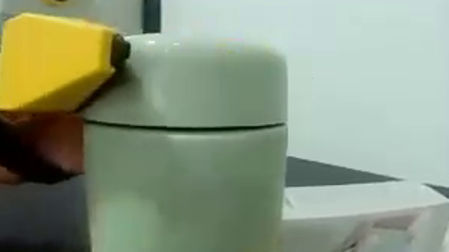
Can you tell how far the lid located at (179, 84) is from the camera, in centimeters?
6.7 cm
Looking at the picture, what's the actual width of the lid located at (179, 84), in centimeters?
1.9 cm
